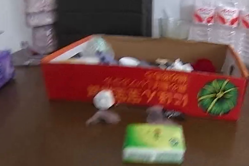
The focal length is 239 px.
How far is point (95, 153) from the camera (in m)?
0.277
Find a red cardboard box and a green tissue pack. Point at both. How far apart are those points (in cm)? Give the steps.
Red cardboard box: pixel (144, 88), depth ≈ 34.9 cm
Green tissue pack: pixel (154, 144), depth ≈ 26.1 cm
Gap across the image ≈ 7.2 cm
Depth gap = 34.9 - 26.1 = 8.8 cm
Distance = √(gap across the image² + depth gap²) = √(7.2² + 8.8²) = 11.4 cm
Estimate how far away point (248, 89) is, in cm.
45.2
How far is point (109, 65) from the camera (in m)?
0.344
